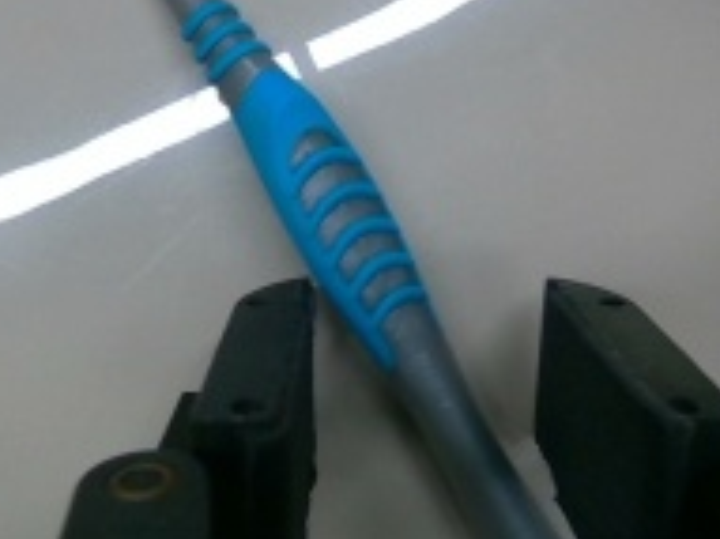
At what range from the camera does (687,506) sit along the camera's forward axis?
0.233 feet

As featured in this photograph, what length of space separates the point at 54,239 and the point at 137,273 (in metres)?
0.013

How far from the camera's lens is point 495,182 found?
11.6cm

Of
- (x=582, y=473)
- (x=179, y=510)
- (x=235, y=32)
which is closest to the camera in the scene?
(x=179, y=510)

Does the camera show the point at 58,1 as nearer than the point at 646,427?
No

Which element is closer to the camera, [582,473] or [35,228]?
[582,473]

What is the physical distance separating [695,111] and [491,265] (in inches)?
1.44

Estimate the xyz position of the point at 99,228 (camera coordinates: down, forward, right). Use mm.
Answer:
(-6, 117, -37)

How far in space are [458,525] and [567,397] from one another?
0.038 metres

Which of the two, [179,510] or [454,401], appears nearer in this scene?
[179,510]

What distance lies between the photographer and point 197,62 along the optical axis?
116 mm

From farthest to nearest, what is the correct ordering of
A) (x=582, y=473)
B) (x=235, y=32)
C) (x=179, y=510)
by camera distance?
(x=235, y=32) > (x=582, y=473) > (x=179, y=510)

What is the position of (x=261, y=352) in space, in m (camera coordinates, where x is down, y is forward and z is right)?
(0.008, 0.082, -0.010)

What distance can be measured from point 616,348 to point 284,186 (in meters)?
0.042

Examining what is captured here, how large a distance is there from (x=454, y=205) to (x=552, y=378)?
33mm

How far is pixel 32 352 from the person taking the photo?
4.60 inches

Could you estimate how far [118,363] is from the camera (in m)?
0.117

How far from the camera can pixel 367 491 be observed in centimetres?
11.7

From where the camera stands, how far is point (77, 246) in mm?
117

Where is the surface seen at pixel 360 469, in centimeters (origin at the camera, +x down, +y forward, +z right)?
(2.9, 11.7, 0.0)

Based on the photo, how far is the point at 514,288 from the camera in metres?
0.116

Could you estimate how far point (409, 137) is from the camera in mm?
116
